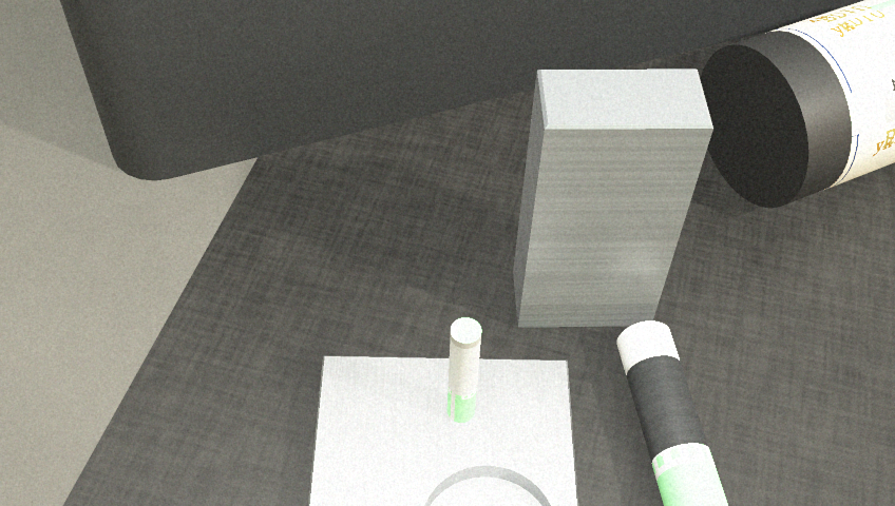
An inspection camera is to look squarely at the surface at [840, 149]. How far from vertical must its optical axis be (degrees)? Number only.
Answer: 71
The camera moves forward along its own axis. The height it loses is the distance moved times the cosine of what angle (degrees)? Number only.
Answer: 39
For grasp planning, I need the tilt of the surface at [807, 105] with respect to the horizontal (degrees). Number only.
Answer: 37
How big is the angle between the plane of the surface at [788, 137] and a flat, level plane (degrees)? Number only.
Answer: 90
